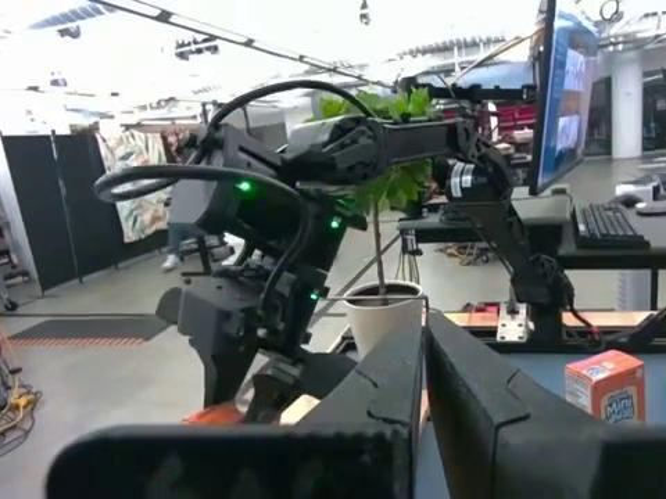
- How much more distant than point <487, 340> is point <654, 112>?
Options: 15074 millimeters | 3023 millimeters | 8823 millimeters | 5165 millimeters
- 3023 millimeters
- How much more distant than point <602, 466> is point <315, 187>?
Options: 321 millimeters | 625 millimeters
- 321 millimeters
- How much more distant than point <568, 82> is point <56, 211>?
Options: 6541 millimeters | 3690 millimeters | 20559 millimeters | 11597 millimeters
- 3690 millimeters
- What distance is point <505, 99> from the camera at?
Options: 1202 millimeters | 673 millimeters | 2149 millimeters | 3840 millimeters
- 1202 millimeters
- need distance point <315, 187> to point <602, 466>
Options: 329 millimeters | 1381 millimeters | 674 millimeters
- 329 millimeters
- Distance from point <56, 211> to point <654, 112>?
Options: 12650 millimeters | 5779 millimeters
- 5779 millimeters
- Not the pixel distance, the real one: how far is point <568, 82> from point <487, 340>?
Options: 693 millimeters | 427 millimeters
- 693 millimeters
